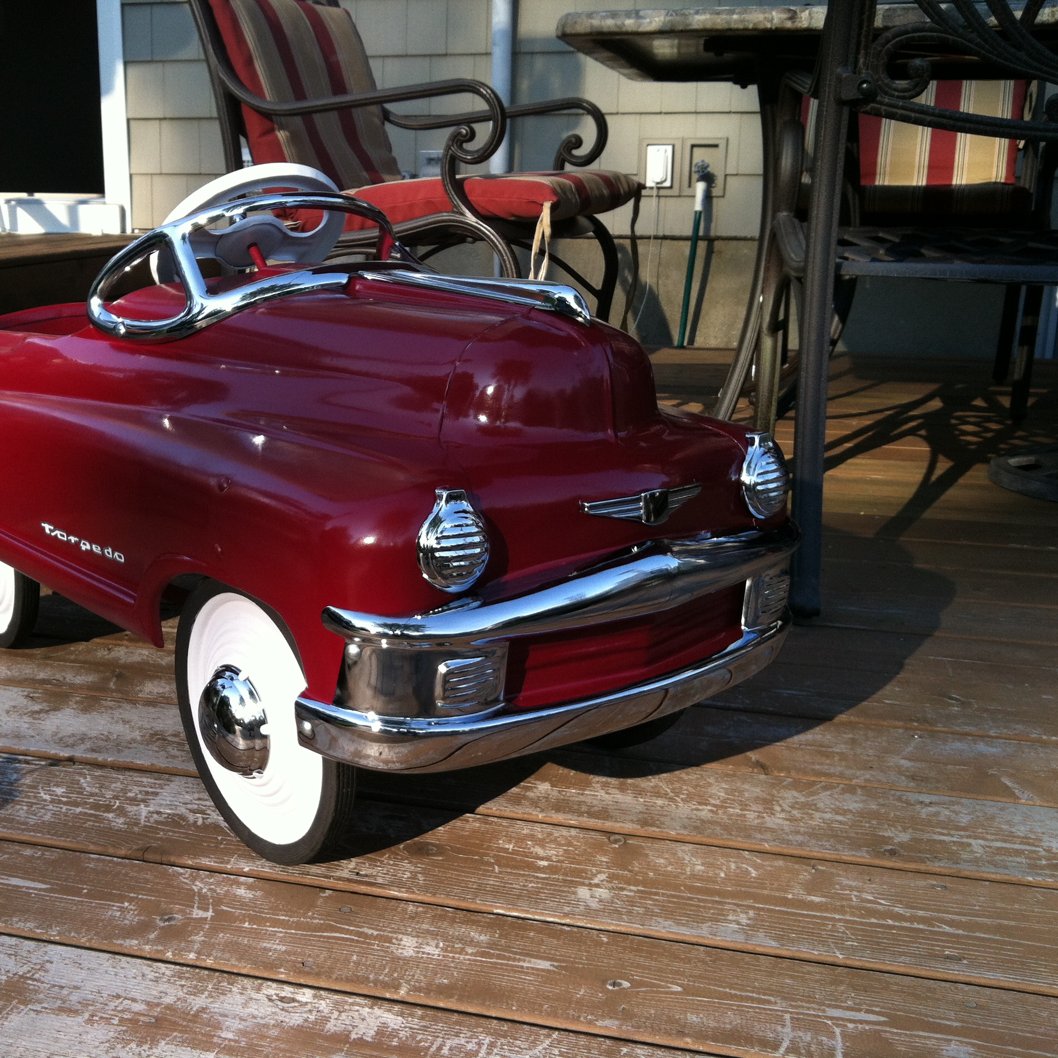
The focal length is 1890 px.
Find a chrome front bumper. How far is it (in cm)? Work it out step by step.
Pixel: (475, 639)
Edge pixels: (301, 728), (786, 584)
Size in the image = √((786 - 301)² + (728 - 584)²) = 506 px
Actual size ≈ 41.2 cm
Depth = focal length · actual size / size in the image = 1890 · 41.2 / 506 = 153.9 cm
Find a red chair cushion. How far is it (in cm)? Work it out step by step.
Pixel: (505, 194)
Edge pixels: (346, 220), (638, 188)
Size in the image = √((638 - 346)² + (220 - 188)²) = 294 px
Actual size ≈ 43.6 cm
Depth = focal length · actual size / size in the image = 1890 · 43.6 / 294 = 280.3 cm
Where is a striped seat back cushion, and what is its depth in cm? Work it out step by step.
Pixel: (943, 154)
Edge pixels: (810, 146), (1022, 115)
Size in the image = √((1022 - 810)² + (146 - 115)²) = 214 px
Actual size ≈ 41.5 cm
Depth = focal length · actual size / size in the image = 1890 · 41.5 / 214 = 366.5 cm
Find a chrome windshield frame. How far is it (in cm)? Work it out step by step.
Pixel: (290, 281)
Edge pixels: (90, 285), (579, 293)
Size in the image = √((579 - 90)² + (293 - 285)²) = 489 px
Actual size ≈ 46.7 cm
Depth = focal length · actual size / size in the image = 1890 · 46.7 / 489 = 180.5 cm
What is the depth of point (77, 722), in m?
1.96
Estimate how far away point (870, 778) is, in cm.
183.7
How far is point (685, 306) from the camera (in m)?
4.35
